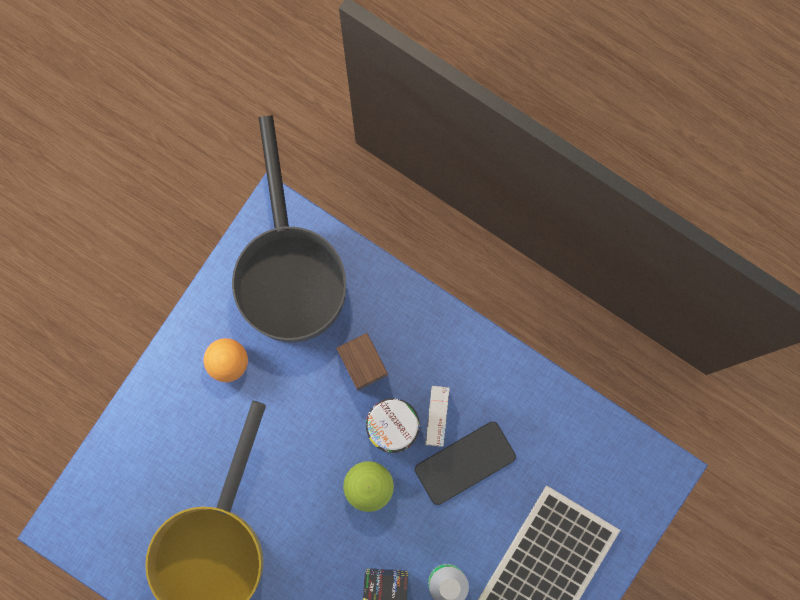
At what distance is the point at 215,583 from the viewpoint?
3.12 metres

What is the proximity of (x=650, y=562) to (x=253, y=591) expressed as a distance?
48.42 inches

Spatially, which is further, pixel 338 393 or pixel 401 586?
pixel 338 393

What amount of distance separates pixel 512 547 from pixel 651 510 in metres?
0.22

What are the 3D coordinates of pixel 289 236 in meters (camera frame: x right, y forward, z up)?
(-0.169, 3.154, 0.097)

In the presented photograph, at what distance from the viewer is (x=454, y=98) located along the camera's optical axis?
3.02 m

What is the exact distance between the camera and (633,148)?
13.459 feet

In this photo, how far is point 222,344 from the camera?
3.10 meters

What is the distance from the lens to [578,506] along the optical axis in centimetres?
311.8

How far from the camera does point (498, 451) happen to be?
3.13m

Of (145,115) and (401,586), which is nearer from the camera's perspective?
(401,586)

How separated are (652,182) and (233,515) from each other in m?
1.41

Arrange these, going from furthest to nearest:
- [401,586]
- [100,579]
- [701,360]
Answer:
[701,360] > [100,579] > [401,586]

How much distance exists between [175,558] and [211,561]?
0.179ft

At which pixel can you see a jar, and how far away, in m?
(392,425), 3.041 m

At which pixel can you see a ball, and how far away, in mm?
(225,360), 3084 mm

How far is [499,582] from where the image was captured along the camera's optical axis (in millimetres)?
3105

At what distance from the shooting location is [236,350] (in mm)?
3094

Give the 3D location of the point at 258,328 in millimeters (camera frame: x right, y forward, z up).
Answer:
(-214, 3118, -43)
